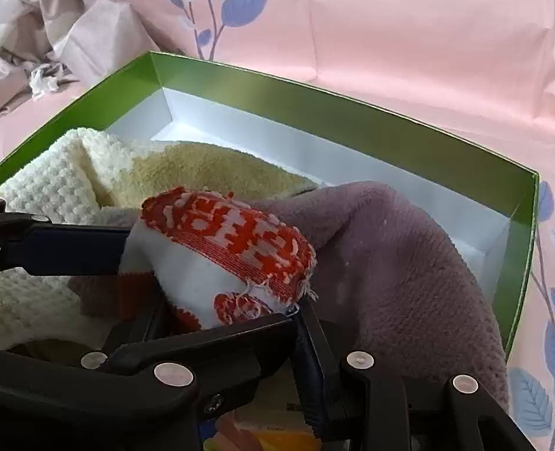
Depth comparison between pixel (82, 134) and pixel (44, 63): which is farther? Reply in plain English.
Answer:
Pixel (44, 63), by depth.
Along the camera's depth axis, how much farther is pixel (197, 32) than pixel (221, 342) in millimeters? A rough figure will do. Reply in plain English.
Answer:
About 289 millimetres further away.
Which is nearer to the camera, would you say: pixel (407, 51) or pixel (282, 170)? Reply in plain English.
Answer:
Pixel (282, 170) is closer to the camera.
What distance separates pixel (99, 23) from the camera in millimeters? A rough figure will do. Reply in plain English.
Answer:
Estimated at 293 millimetres.
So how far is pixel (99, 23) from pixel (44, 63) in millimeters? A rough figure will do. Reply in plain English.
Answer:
~120 millimetres
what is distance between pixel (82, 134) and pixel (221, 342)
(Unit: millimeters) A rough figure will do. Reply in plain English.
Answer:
151 millimetres or so.
